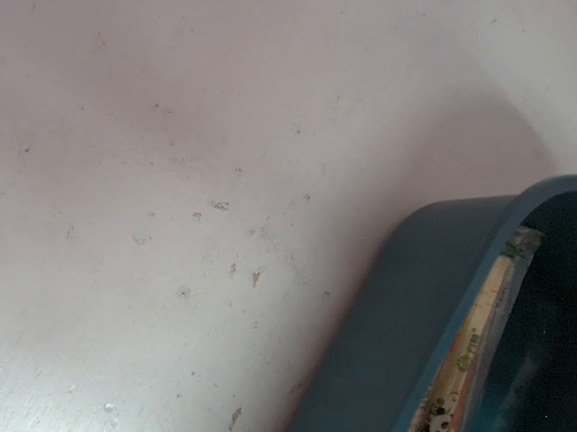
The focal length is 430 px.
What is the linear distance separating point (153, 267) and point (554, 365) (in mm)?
250

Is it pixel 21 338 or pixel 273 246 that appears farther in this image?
pixel 273 246

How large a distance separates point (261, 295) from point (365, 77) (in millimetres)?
103

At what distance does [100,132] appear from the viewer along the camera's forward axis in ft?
0.51

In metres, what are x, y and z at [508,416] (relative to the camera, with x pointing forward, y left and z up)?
(0.291, -0.128, -0.116)

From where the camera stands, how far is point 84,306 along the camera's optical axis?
15.5 cm

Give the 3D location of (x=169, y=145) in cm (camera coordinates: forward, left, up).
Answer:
(17.1, 4.8, 2.6)

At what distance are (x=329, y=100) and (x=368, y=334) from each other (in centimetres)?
9.8

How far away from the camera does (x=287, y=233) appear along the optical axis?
0.20m

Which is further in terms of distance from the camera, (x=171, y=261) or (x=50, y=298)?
(x=171, y=261)

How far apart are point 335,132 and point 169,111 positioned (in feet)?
0.26

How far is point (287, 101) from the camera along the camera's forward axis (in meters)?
0.20

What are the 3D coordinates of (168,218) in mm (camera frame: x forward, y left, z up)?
(172, 49, -1)

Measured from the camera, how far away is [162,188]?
17.0cm

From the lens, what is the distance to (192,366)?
180 mm

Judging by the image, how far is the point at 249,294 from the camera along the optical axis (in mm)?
194

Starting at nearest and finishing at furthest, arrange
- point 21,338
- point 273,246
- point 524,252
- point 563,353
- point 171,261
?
point 21,338 → point 171,261 → point 273,246 → point 524,252 → point 563,353

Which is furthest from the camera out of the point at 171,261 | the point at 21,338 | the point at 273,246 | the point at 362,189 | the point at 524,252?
the point at 524,252

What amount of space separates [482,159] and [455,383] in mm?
109

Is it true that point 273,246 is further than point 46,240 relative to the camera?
Yes

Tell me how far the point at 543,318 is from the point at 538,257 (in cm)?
4.8

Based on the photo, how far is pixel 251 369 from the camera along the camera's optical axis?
0.644ft

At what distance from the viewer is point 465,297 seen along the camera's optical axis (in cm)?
17.2
